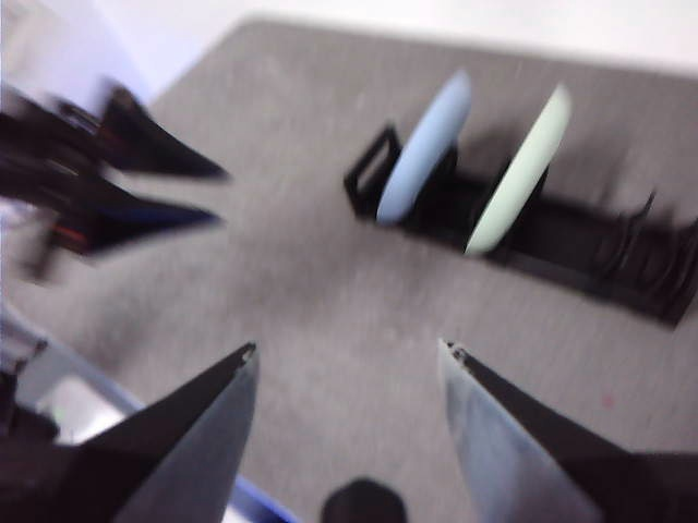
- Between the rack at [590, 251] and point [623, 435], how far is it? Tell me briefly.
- Roughly 8.0 inches in a straight line.
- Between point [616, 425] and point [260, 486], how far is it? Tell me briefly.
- Roughly 14.2 inches in a straight line.
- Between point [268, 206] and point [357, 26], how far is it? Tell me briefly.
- Roughly 18.0 inches in a straight line.
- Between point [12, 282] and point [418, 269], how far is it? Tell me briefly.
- Roughly 24.8 inches in a straight line.
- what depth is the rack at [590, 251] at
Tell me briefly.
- Close to 22.3 inches.
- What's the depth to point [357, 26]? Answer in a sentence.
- Point [357, 26] sits about 37.8 inches away.
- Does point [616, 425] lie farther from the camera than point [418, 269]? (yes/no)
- no
